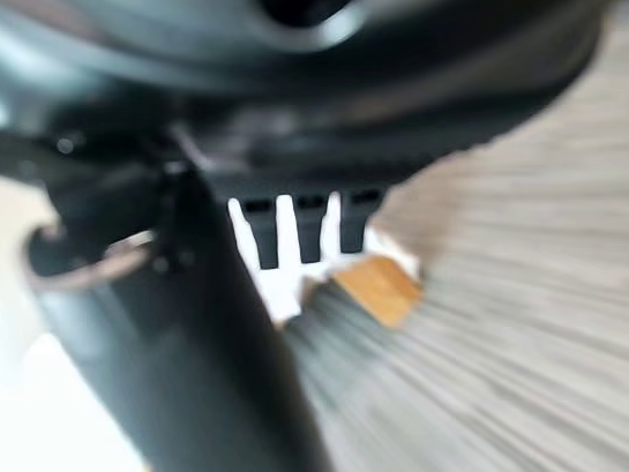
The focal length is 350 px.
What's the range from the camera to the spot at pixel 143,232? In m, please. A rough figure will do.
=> Approx. 0.06 m.
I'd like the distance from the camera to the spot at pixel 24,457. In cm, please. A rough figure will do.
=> Approx. 77 cm.
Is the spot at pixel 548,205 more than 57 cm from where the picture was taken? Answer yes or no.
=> Yes.
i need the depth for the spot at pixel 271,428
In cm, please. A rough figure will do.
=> Approx. 7 cm.
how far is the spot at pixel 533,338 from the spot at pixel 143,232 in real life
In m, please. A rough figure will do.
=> Approx. 0.84 m.
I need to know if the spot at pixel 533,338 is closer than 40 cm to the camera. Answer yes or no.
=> No.
